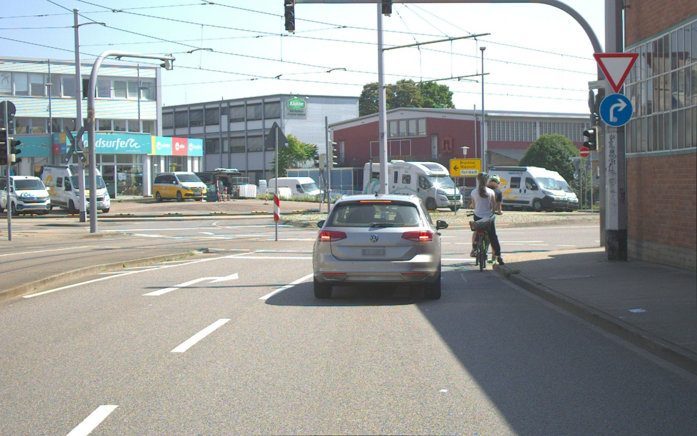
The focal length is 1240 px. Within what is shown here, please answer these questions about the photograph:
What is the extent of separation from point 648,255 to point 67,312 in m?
11.4

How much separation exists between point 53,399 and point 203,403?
1.09 meters

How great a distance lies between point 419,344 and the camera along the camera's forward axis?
12.3 meters

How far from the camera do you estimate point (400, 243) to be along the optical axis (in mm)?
16695

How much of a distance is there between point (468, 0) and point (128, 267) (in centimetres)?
1209

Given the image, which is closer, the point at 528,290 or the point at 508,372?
the point at 508,372

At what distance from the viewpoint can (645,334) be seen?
12.5 metres

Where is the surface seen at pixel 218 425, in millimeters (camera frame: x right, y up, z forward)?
(-828, -1367, 8085)

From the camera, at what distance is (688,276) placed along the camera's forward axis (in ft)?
61.5

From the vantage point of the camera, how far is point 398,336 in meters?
13.1

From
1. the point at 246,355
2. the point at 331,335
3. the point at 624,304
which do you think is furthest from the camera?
the point at 624,304

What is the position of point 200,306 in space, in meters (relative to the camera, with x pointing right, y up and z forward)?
(-1.96, -1.24, 16.67)

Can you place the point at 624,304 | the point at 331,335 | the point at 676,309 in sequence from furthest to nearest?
the point at 624,304 > the point at 676,309 > the point at 331,335

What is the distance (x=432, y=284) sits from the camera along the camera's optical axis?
55.4ft

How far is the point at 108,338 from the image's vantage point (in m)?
12.8

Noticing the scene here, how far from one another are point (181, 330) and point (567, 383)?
5.09m

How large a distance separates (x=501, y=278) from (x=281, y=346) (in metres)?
9.69

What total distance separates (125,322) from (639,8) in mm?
12685

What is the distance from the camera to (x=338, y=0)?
33.6 meters

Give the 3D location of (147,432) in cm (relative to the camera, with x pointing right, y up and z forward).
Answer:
(-127, -139, 796)

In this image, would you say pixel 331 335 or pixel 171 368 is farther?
pixel 331 335

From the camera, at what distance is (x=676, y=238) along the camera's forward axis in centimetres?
2080

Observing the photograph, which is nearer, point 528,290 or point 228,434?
point 228,434
